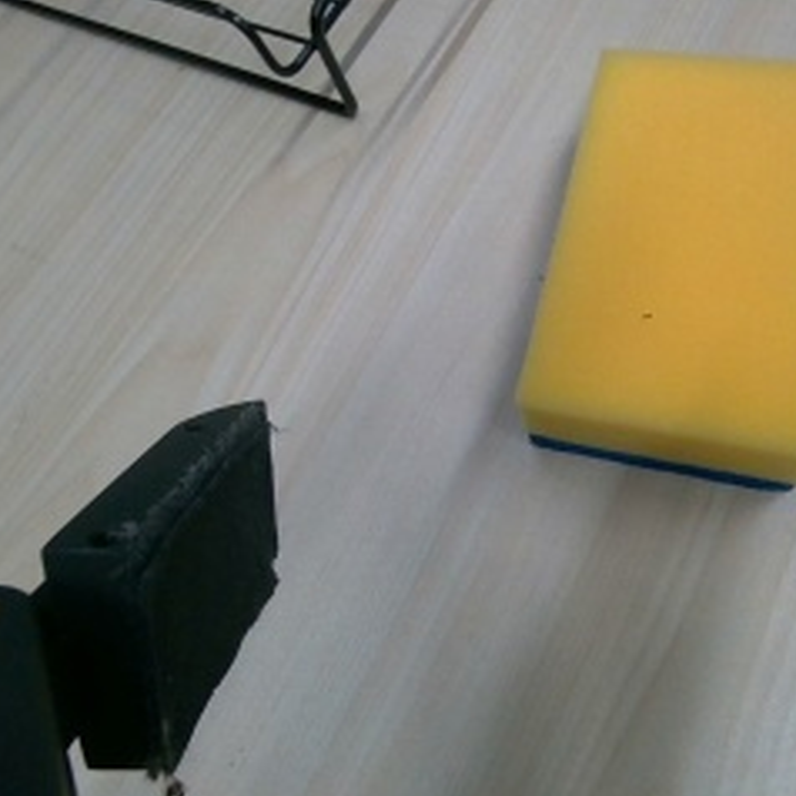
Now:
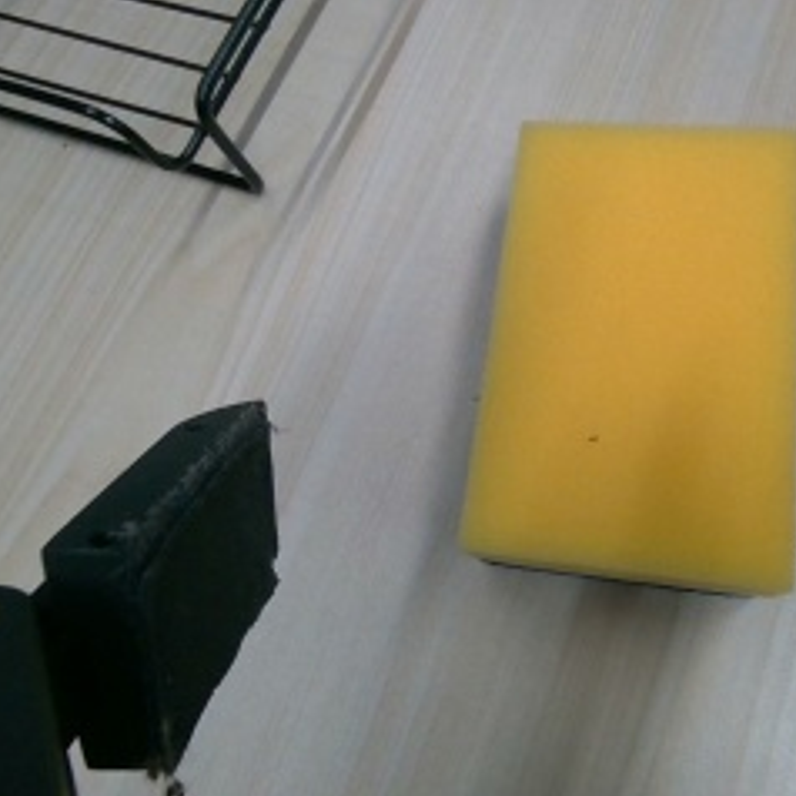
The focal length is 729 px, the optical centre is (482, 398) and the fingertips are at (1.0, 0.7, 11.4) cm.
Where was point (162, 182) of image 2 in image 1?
[265, 103]
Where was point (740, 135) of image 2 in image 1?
out of view
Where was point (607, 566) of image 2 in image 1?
[651, 428]
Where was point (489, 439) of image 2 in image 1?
[551, 311]
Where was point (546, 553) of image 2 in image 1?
[595, 410]
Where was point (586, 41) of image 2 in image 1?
[665, 0]
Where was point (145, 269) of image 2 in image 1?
[244, 175]
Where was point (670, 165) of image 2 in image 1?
[736, 90]
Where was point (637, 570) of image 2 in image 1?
[679, 433]
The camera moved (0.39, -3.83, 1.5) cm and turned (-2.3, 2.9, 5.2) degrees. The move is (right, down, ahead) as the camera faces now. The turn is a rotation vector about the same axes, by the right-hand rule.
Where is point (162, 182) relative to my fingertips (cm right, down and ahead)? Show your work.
In image 1: (265, 103)
Lens distortion: small
Corrected for the turn = (265, 103) rotated by (2.3, -2.9, -5.2) degrees = (192, 86)
Shift in y = 86 − 182 = -96 px
Pixels from centre = 86 − 398 = -312 px
Depth = (focal length × move down − pixels from centre × move ahead) / shift = (729 × (-3.83) − (-312) × 1.5) / (-96) = (-2792.07 − (-468)) / (-96) = -2324.07 / (-96) = 24.2 cm
Right of the camera = (x − centre x) × depth / focal length = (162 − 482) × 24.2 / 729 = -10.6 cm
Down from the camera = (y − centre y) × depth / focal length = (182 − 398) × 24.2 / 729 = -7.2 cm
From the fingertips = (right, down, depth) − fingertips = (-10.6, -7.2, 24.2) − (1.0, 0.7, 11.4) = (-11.6, -7.9, 12.8) cm
Would the fingertips close on that exact spot? no
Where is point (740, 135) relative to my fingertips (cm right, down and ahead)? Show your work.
In image 1: out of view, so can't triangulate
Estimated depth ≈ 17.6 cm
Right of the camera = (x − centre x) × depth / focal length = (740 − 482) × 17.6 / 729 = 6.2 cm
Down from the camera = (y − centre y) × depth / focal length = (135 − 398) × 17.6 / 729 = -6.3 cm
From the fingertips = (right, down, depth) − fingertips = (6.2, -6.3, 17.6) − (1.0, 0.7, 11.4) = (5.2, -7.0, 6.2) cm
Would the fingertips close on that exact spot? no
